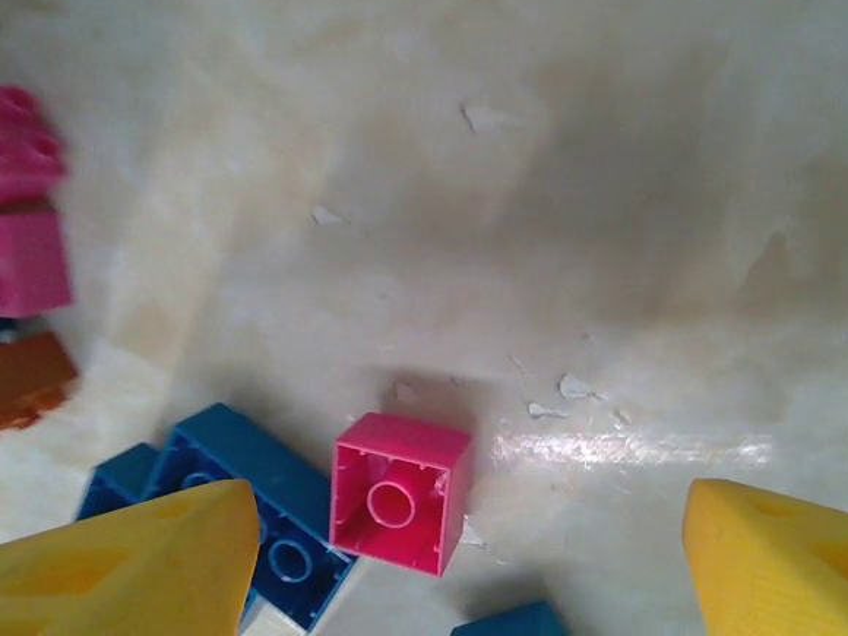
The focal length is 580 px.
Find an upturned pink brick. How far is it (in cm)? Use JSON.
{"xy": [398, 490], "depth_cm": 15.3}
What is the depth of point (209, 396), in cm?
18.4
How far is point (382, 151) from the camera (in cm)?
15.2
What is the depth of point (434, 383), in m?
0.161
